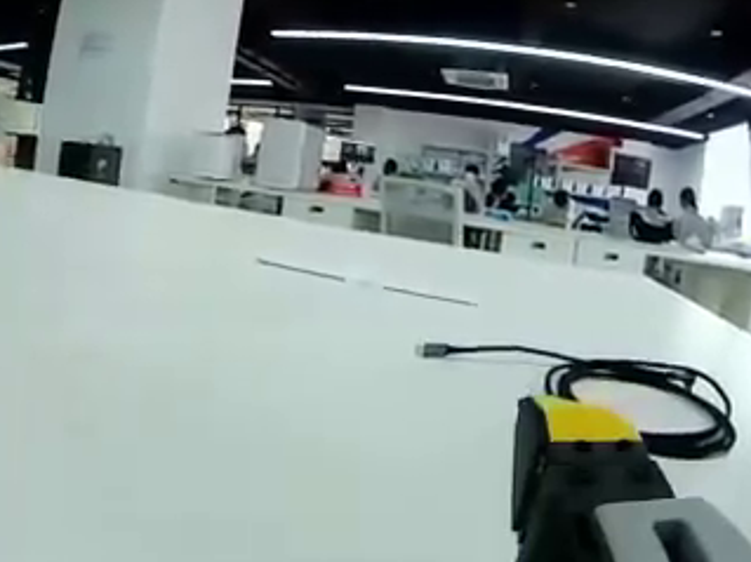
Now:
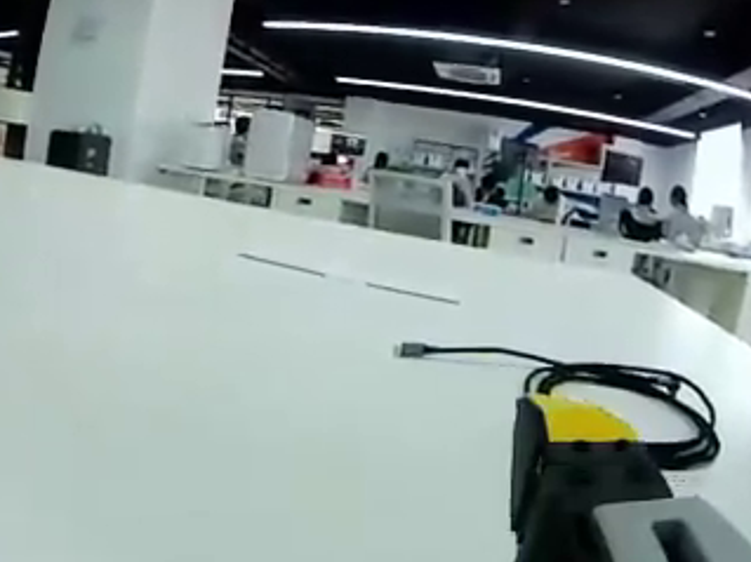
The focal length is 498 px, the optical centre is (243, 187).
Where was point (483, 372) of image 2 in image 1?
[501, 370]
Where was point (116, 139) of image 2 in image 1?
[127, 150]
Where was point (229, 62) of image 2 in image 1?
[238, 72]
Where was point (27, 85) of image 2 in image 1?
[37, 97]
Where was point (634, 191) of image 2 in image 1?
[643, 194]
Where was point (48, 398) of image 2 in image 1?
[82, 400]
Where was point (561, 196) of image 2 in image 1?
[571, 200]
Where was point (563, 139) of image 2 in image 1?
[572, 143]
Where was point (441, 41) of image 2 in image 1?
[449, 47]
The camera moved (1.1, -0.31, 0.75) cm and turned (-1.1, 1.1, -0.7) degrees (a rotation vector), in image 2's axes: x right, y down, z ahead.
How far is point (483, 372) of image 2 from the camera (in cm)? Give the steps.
In image 1: (501, 370)
Lens distortion: too large to triangulate
Depth by eye ≈ 33.3 cm
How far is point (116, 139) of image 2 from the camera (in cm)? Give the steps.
In image 1: (127, 150)
Lens distortion: small
With the camera's turn undone = (127, 150) rotated by (1.1, -1.1, 0.7) degrees = (117, 139)
Shift in x = 117 − 116 = 1 px, too small to triangulate
Depth by eye ≈ 325.6 cm
